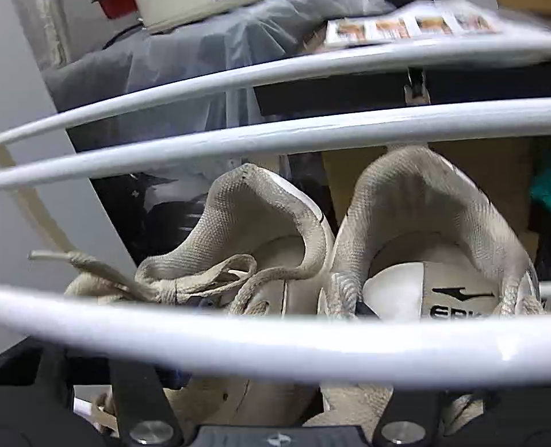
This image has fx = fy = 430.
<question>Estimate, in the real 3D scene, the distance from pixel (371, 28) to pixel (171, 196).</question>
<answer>40 centimeters</answer>
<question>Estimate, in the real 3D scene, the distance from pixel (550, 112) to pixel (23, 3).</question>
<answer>89 centimeters</answer>
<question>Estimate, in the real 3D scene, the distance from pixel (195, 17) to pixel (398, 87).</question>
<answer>33 centimeters</answer>
